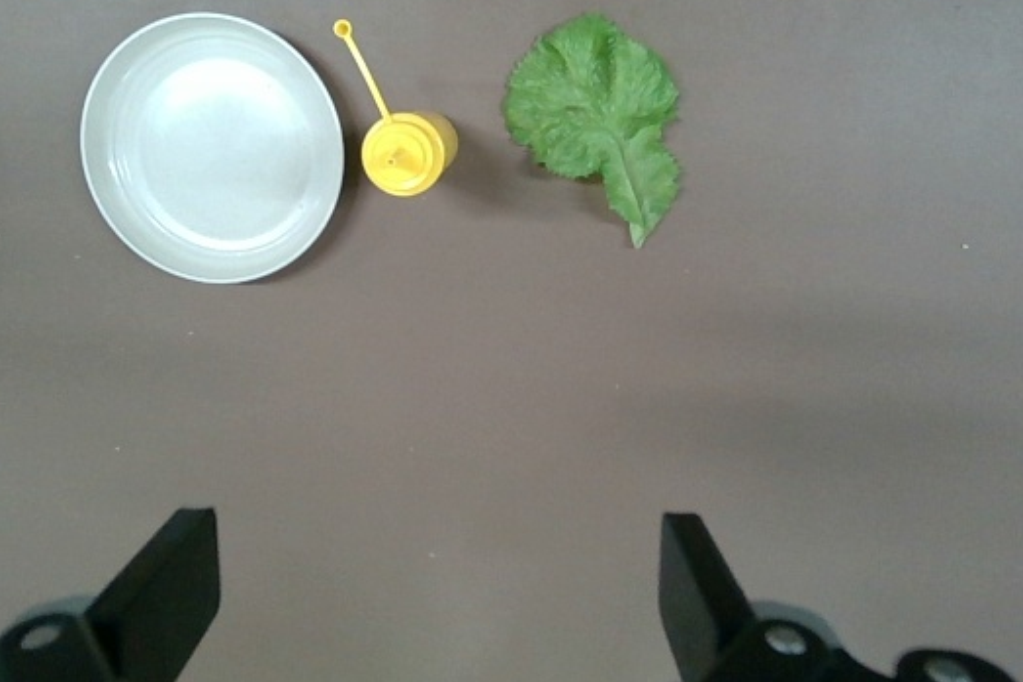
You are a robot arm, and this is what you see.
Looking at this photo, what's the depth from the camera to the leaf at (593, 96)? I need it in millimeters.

Depth: 547 millimeters.

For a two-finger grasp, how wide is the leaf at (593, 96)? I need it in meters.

About 0.142 meters.

